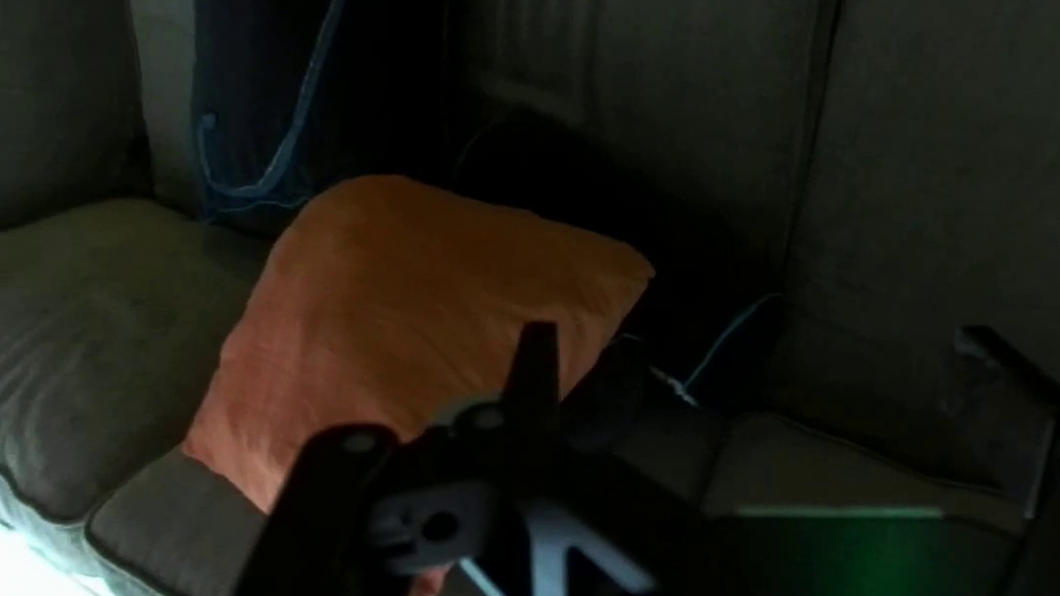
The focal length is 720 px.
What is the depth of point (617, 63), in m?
0.859
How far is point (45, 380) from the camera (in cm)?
90.0
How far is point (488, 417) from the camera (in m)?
0.115
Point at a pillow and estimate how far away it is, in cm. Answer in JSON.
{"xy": [272, 62], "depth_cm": 86.5}
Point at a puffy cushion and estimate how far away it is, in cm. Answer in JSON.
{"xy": [400, 299], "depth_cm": 60.6}
